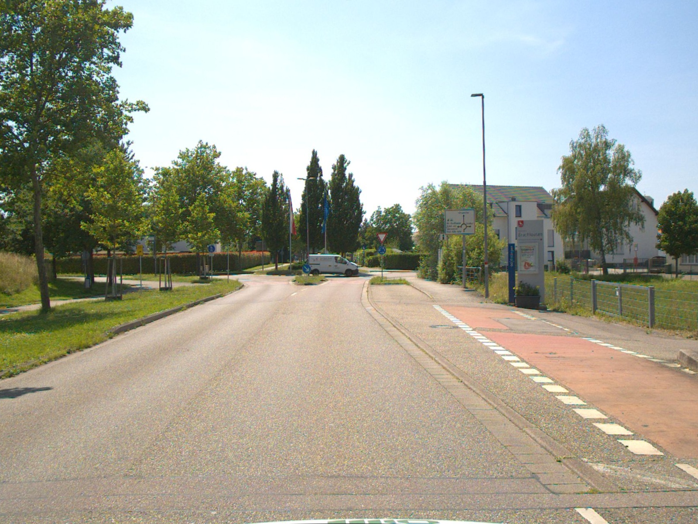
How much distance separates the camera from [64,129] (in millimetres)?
25189

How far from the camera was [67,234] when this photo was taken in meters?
49.0

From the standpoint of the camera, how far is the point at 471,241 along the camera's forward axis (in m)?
41.9

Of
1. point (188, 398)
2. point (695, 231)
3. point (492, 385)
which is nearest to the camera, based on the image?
point (188, 398)

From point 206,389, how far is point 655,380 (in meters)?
5.69

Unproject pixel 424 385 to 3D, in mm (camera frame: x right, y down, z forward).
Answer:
(945, 1476, 8822)

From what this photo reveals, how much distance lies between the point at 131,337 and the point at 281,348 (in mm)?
4473

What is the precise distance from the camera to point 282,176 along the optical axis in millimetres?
74245

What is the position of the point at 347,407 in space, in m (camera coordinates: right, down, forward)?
(-0.02, 1.45, 7.40)

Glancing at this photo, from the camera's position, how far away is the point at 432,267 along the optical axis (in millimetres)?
53188

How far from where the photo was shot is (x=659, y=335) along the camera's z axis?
53.9 feet

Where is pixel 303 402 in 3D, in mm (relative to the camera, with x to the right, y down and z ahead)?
(-495, 1460, 7668)

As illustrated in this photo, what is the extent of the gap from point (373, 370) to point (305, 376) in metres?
1.10

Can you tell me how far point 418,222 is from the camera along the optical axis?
51608 millimetres

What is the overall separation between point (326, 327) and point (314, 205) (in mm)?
62982

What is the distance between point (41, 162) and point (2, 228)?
882 centimetres

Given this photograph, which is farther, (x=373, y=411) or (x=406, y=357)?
(x=406, y=357)

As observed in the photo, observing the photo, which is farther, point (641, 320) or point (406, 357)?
point (641, 320)

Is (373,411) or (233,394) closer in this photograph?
(373,411)

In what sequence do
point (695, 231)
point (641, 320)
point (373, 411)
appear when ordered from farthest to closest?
1. point (695, 231)
2. point (641, 320)
3. point (373, 411)

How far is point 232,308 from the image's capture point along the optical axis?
2328cm

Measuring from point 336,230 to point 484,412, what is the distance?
6517cm

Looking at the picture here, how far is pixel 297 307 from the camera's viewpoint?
77.1 ft
